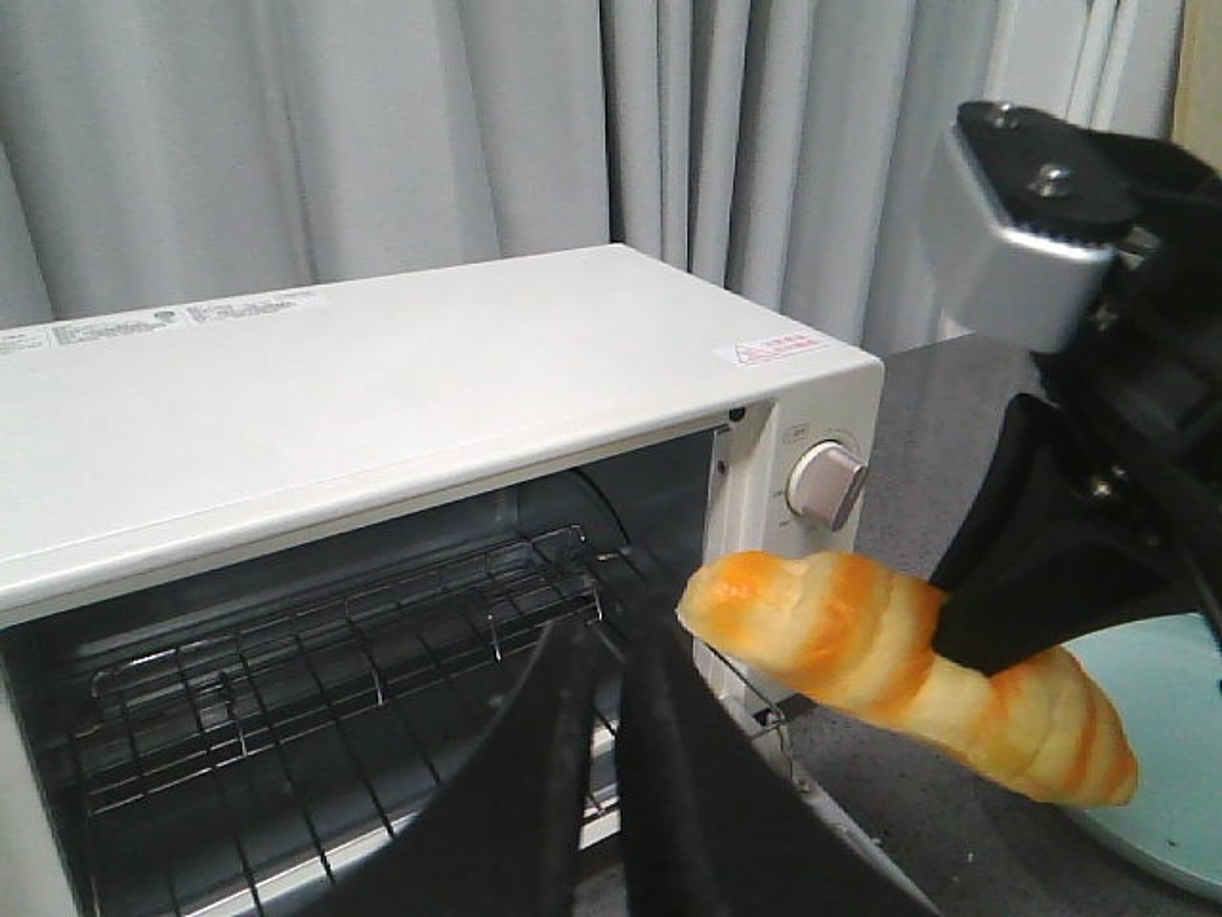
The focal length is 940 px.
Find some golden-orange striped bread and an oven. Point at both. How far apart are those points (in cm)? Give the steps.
Golden-orange striped bread: at (837, 625), depth ≈ 26.1 cm
Oven: at (308, 514), depth ≈ 27.6 cm
Gap across the image ≈ 15.4 cm
Depth gap = 27.6 − 26.1 = 1.5 cm
Straight-line distance = √(gap across the image² + depth gap²) = √(15.4² + 1.5²) = 15.5 cm
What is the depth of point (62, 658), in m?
0.407
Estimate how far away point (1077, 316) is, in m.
0.184
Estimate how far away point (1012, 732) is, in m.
0.257
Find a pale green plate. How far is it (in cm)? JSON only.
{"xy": [1156, 667], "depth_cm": 51.5}
